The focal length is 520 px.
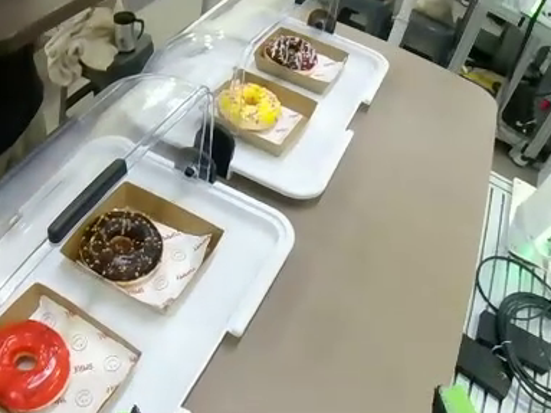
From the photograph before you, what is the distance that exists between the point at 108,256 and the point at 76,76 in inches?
53.89

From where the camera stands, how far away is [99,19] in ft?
5.344

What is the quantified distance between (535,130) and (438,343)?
2.287 m

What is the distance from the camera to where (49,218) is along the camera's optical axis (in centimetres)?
37.6

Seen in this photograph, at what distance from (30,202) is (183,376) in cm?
23.3

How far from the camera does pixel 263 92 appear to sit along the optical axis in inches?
31.19

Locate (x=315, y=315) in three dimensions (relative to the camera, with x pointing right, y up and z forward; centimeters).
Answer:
(4.7, -12.5, 59.1)

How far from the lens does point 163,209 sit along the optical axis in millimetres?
615

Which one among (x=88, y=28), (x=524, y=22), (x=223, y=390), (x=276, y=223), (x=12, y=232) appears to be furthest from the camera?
(x=524, y=22)

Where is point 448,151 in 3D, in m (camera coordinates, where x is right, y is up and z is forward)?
(0.296, 0.097, 0.861)

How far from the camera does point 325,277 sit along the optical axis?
632mm

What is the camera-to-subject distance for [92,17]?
64.09 inches

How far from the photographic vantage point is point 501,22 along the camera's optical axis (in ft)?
10.787

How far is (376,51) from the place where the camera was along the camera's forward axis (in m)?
1.039

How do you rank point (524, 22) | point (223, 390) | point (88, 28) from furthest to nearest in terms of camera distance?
1. point (524, 22)
2. point (88, 28)
3. point (223, 390)

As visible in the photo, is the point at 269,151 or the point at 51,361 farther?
the point at 269,151

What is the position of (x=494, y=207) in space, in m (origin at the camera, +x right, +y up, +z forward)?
(0.465, 0.004, 1.045)

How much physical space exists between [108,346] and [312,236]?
0.965 feet

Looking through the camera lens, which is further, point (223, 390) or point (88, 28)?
point (88, 28)

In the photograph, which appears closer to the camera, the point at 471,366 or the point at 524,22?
the point at 471,366

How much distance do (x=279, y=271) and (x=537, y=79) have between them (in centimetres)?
281.6

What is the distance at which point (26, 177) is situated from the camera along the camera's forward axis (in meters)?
0.411

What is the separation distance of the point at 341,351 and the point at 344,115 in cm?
41.7
